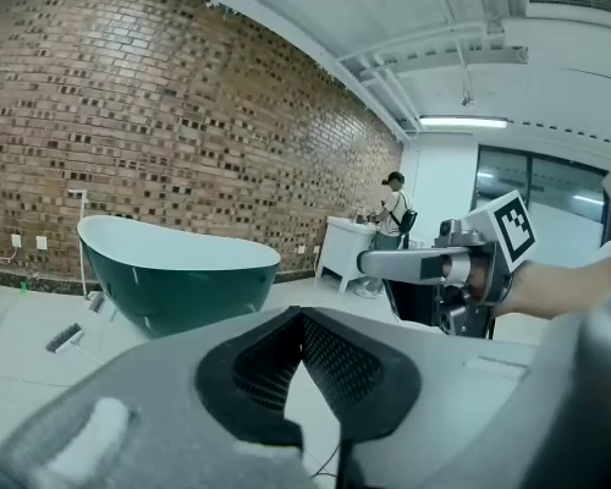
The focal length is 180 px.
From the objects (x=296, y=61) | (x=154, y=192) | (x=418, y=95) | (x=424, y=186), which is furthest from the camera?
(x=424, y=186)

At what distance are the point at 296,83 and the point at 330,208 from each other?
1.423m

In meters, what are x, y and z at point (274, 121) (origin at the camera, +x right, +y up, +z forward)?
(-0.267, 1.061, 1.371)

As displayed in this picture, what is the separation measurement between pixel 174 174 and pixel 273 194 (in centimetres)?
85.2

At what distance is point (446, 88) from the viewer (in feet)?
5.247

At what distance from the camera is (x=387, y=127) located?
2.513 meters

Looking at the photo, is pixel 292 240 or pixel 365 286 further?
pixel 365 286

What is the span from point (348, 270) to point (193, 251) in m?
1.587

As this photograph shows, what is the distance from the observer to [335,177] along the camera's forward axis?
2095 millimetres

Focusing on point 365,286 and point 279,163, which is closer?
point 279,163

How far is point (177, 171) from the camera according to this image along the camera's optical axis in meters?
1.059

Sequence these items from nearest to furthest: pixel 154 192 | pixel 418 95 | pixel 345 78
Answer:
1. pixel 154 192
2. pixel 345 78
3. pixel 418 95

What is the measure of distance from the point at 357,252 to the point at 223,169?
1.620m

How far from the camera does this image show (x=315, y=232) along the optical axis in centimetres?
219.2

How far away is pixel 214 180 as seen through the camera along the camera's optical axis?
49.32 inches

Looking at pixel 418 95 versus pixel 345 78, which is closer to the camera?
pixel 345 78

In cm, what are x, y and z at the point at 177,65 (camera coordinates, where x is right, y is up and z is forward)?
(-87.3, 119.0, 73.6)

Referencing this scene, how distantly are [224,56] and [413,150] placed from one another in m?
3.363

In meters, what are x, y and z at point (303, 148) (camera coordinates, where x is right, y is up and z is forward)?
(-0.013, 0.946, 1.668)

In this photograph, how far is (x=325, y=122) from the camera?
1.718 meters

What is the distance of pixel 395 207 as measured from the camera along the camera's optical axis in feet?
6.550

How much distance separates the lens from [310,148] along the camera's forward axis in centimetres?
172.0

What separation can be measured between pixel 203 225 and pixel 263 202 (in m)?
0.558
